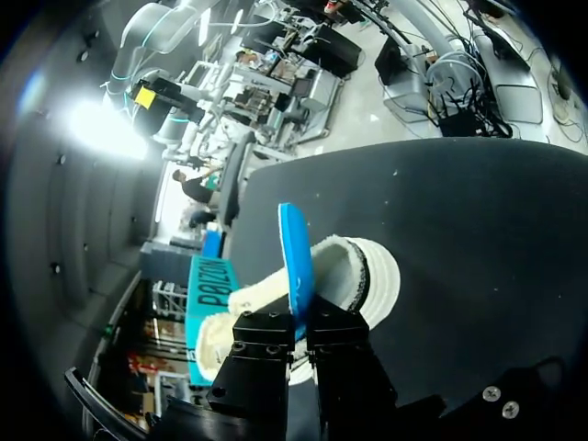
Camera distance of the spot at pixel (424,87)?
55.1 centimetres
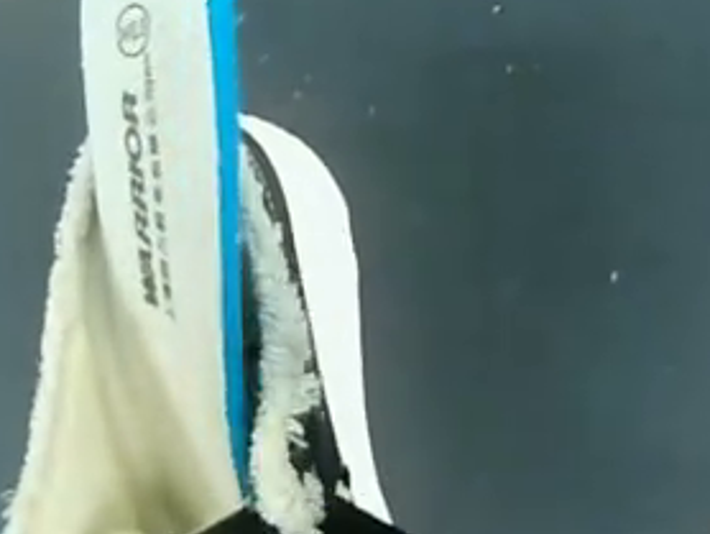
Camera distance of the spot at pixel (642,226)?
14.3 centimetres
